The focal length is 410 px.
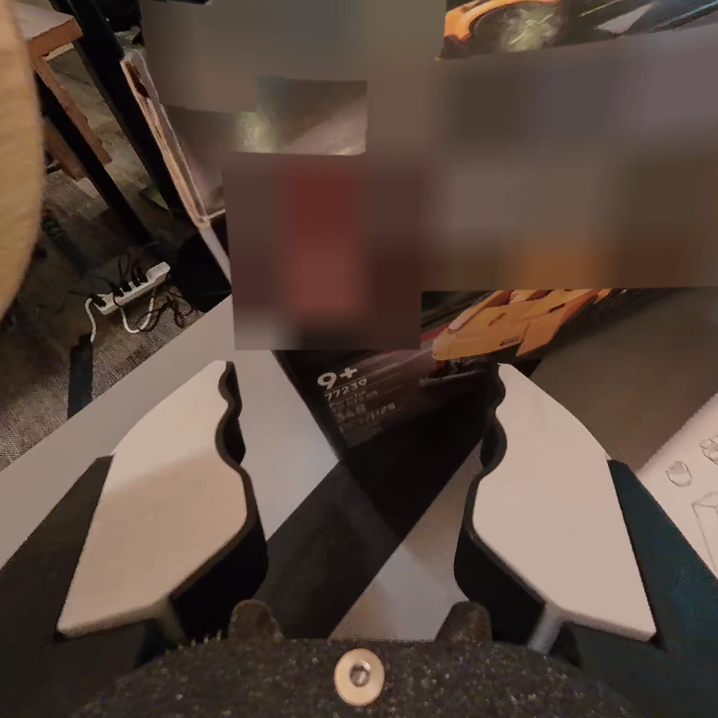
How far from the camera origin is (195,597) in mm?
60

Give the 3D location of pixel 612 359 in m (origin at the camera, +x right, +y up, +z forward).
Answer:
(0.129, -0.002, 0.207)

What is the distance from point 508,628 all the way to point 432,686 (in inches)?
1.05

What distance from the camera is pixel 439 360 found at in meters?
0.163

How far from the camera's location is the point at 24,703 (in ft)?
0.154

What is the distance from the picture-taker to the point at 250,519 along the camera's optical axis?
71mm

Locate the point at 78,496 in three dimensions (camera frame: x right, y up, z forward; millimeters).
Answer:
(-52, -26, 75)

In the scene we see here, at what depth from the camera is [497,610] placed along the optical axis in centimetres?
6.5

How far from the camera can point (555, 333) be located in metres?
0.191

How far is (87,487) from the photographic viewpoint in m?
0.077

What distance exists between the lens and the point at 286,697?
1.73 inches

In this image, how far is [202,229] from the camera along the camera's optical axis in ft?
0.328

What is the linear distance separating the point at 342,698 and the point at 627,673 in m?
0.037

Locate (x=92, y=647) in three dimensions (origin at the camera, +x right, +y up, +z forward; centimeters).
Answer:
(-3.5, -3.9, 5.2)

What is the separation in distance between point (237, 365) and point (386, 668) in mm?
218
